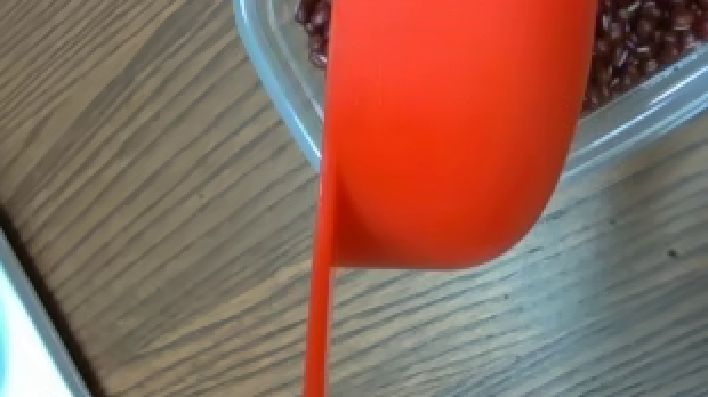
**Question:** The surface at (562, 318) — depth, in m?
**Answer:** 0.274 m

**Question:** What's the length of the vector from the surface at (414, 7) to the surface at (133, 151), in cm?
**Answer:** 26.6 cm

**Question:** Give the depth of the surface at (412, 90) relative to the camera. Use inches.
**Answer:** 3.6 in

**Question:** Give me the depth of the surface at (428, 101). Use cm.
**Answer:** 9.1 cm

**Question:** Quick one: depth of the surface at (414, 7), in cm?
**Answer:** 8.9 cm

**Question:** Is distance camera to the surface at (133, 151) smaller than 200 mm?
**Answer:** no

